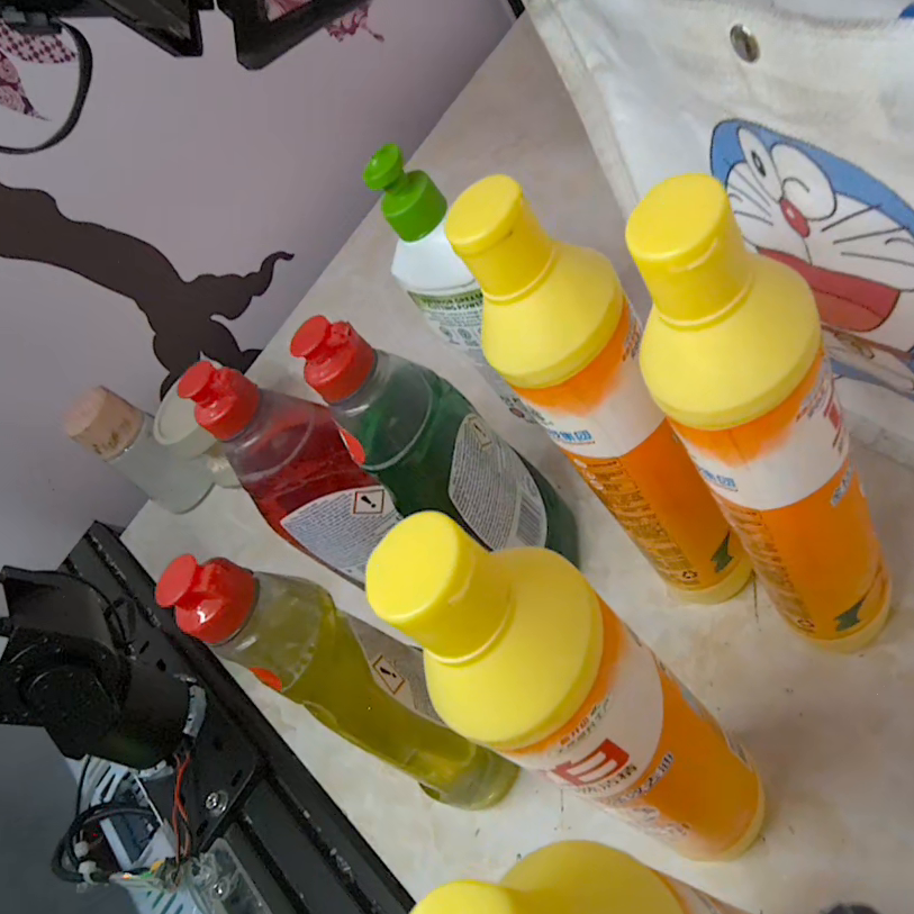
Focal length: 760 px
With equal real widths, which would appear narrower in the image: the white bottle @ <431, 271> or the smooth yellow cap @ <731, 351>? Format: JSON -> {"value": "the white bottle"}
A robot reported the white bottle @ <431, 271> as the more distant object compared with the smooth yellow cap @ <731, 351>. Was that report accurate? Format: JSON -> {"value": "yes"}
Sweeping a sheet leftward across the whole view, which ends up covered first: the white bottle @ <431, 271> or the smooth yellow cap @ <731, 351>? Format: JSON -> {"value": "the smooth yellow cap"}
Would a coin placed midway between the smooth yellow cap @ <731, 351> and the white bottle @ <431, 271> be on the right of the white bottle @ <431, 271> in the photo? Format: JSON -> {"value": "yes"}
